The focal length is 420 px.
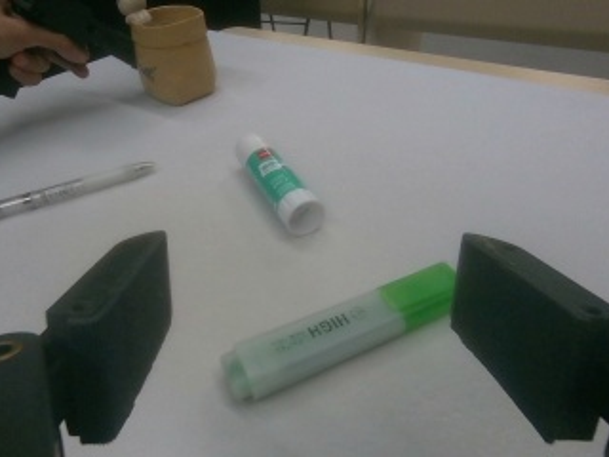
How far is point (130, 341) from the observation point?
0.234 ft

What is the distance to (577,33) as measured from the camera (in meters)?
1.48

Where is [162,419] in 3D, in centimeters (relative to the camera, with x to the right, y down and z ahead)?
(-6.0, 8.1, 16.9)

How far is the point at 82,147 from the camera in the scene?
35.5 centimetres

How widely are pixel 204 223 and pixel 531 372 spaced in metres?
0.22

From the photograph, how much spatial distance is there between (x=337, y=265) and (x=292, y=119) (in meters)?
0.19

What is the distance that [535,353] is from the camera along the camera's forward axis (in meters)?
0.08

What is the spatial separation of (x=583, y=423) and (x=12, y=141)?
1.497ft

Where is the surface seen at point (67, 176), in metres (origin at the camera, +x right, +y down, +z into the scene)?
(-0.192, -0.043, 0.321)

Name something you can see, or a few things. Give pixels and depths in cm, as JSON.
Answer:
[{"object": "green highlighter", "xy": [337, 328], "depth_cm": 18.4}]

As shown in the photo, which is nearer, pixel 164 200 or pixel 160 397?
pixel 160 397

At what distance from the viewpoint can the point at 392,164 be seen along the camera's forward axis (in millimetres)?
313

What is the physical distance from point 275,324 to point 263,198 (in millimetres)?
107

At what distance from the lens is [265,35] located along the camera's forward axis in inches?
25.51

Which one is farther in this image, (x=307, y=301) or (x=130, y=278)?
(x=307, y=301)

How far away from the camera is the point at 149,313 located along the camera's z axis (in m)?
0.08

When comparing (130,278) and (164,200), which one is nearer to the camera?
(130,278)

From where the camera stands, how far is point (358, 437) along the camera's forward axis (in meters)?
0.16
